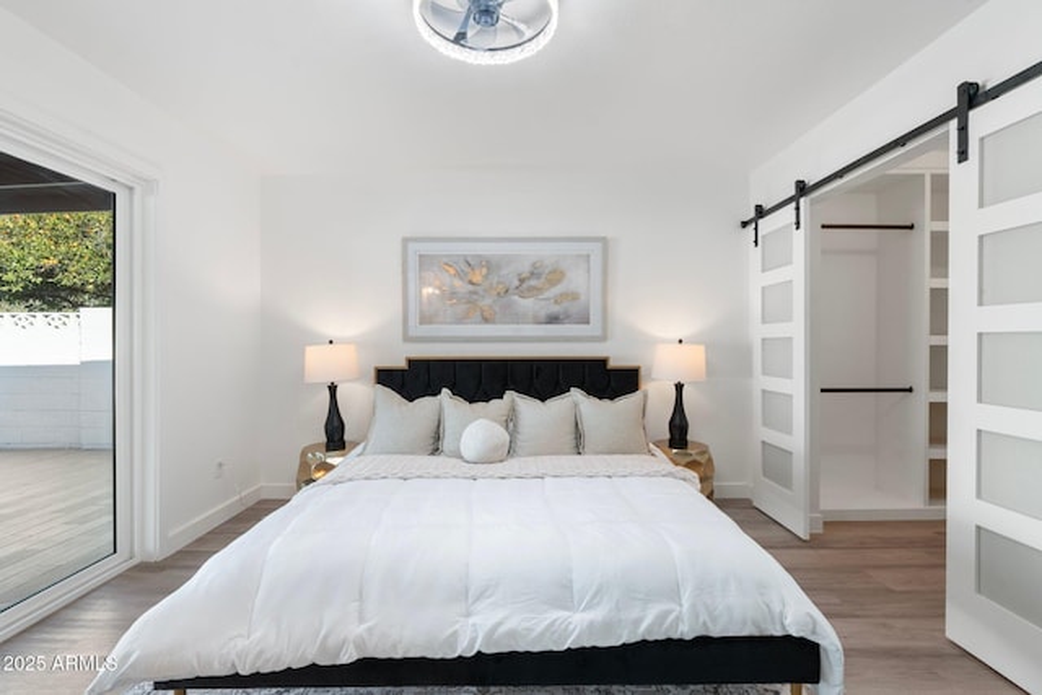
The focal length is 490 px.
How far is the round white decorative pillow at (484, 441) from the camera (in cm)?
289.8
